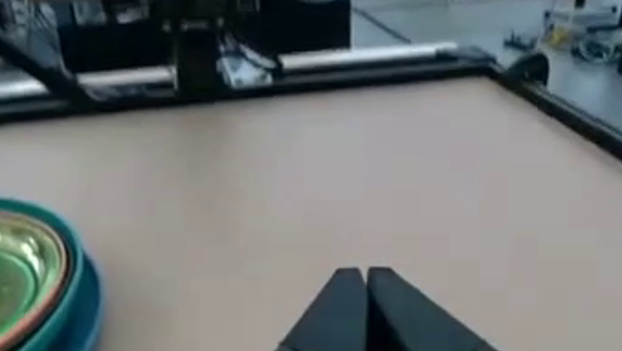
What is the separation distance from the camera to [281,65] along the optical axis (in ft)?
2.586

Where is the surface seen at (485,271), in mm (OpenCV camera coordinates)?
(117, 64, 397)

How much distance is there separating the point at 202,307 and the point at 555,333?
0.210m

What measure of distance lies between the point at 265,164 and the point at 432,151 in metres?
0.160

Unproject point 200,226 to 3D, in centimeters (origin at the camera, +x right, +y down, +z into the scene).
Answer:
(-8.4, 4.0, 45.3)

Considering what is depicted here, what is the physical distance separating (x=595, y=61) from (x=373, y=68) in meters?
3.438

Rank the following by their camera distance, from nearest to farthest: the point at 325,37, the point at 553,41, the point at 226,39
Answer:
the point at 226,39, the point at 325,37, the point at 553,41

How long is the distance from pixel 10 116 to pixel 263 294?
0.453m

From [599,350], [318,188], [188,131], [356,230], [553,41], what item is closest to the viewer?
[599,350]

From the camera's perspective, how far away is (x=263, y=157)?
57.1 cm

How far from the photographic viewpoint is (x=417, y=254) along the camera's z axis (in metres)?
0.416

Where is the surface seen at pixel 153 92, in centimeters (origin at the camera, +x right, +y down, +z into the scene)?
(-18.7, -9.7, 70.8)

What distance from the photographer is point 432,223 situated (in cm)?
45.5

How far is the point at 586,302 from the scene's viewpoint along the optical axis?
0.366m

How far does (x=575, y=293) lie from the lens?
37.3cm

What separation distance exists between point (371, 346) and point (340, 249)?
339 mm

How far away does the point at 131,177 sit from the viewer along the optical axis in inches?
21.00

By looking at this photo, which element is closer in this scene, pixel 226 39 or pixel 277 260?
pixel 277 260

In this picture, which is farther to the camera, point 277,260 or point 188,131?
point 188,131

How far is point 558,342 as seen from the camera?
0.334 meters

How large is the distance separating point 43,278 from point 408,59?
1.970ft

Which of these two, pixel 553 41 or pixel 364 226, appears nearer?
pixel 364 226

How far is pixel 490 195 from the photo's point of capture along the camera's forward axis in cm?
49.4
